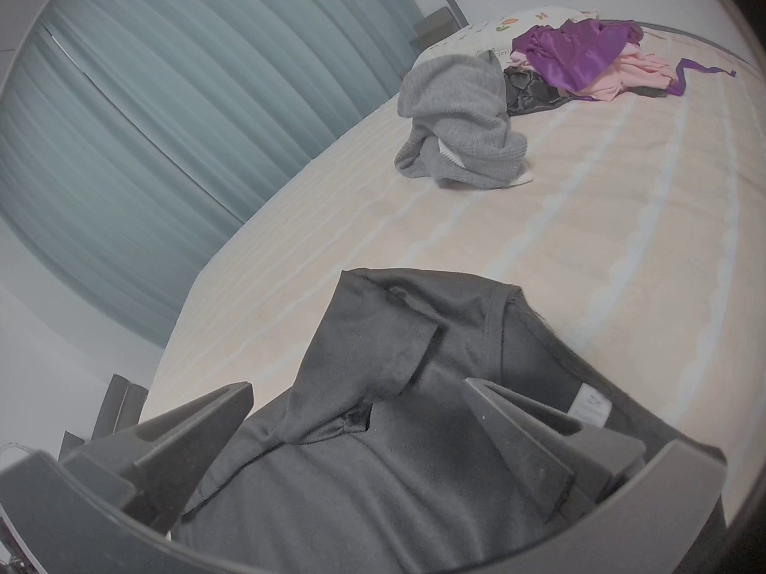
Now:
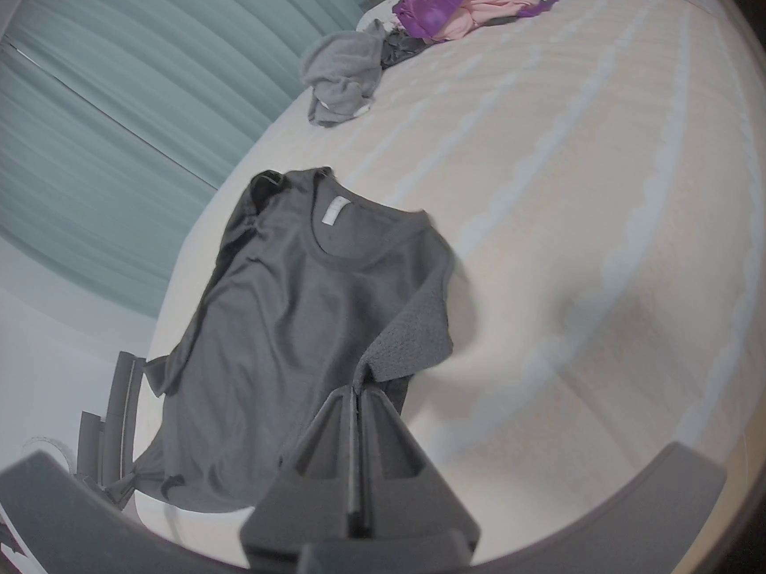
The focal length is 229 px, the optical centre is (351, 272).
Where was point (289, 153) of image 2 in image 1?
[369, 212]
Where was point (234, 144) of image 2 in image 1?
[265, 175]
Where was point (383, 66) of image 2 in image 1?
[509, 112]
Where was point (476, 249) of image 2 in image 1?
out of view
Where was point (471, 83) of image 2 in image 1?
[697, 199]
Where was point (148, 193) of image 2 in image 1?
[167, 217]
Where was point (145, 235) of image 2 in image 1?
[158, 259]
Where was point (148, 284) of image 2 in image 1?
[155, 310]
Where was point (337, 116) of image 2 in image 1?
[482, 178]
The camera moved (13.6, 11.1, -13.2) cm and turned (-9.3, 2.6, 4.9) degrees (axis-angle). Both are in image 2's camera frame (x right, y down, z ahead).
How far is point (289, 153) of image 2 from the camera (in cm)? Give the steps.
In image 1: (369, 212)
Lens distortion: too large to triangulate
Depth by eye ≈ 45.0 cm
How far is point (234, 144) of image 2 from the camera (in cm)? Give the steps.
In image 1: (265, 175)
Lens distortion: too large to triangulate
Depth by eye ≈ 125.6 cm
